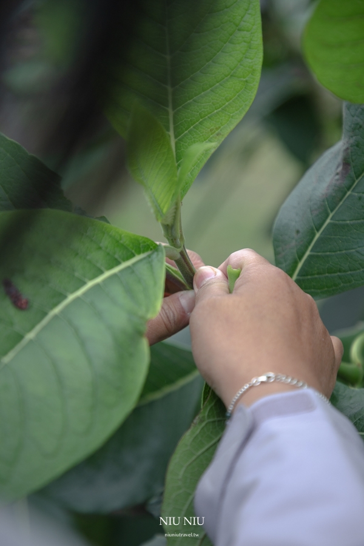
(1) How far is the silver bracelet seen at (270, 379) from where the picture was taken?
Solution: 36.5 centimeters
